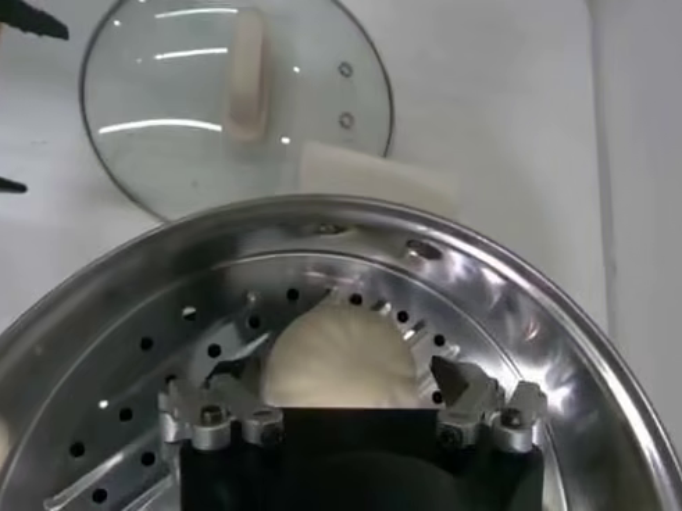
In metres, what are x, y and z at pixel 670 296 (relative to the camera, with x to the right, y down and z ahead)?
(0.288, 0.036, 0.405)

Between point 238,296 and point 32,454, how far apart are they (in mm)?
130

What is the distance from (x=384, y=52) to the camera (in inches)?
18.40

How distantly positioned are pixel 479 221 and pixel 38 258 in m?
0.390

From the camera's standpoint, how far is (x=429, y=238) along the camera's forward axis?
0.812ft

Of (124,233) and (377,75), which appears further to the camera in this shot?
(377,75)

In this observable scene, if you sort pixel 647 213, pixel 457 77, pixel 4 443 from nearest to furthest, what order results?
pixel 4 443
pixel 647 213
pixel 457 77

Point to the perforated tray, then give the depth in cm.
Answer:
[125,401], 24.0 cm

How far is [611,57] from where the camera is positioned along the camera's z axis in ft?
1.697

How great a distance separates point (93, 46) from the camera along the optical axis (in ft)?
1.301

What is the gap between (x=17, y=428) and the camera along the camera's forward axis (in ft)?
0.722

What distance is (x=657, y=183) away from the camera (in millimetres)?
435

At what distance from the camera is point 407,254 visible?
255mm

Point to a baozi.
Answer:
(338, 358)

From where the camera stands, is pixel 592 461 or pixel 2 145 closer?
pixel 592 461

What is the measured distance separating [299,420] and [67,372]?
150 mm

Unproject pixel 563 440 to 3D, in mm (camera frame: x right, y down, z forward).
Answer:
(118, 99, 245)

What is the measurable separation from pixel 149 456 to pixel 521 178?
16.30 inches

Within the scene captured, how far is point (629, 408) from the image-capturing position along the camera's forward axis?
229mm
